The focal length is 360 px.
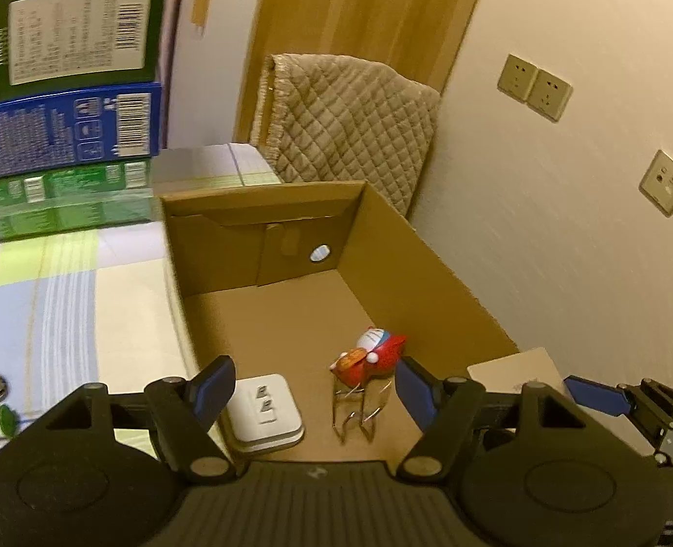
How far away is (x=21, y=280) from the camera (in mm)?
301

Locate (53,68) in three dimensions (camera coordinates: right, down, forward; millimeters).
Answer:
(-279, -207, 237)

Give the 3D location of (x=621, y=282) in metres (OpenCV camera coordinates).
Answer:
(0.552, 0.016, 0.544)

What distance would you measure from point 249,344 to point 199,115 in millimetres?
746

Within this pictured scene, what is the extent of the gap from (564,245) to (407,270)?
1.647 ft

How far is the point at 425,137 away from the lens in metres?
0.779

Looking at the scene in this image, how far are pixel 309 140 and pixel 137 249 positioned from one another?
1.246 feet

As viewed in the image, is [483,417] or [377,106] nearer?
[483,417]

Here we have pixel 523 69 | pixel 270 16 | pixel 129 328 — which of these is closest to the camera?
pixel 129 328

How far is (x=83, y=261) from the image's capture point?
35.1cm

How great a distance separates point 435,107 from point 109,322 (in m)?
0.752

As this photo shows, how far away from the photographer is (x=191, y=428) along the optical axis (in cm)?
7.0

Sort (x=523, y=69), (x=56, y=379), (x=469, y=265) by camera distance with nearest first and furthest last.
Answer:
(x=56, y=379) < (x=523, y=69) < (x=469, y=265)

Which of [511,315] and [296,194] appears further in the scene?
[511,315]

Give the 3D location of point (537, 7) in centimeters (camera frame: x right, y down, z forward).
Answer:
(43.8, -56.1, 52.7)

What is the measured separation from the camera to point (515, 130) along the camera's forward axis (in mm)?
676

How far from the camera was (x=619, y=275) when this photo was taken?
54.5 centimetres

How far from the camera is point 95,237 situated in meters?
0.382

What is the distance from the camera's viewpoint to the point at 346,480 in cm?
5.7

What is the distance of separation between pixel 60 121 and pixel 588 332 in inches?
36.55

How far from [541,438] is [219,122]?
802 mm

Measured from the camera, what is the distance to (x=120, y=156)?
346mm

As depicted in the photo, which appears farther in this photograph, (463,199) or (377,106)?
(463,199)
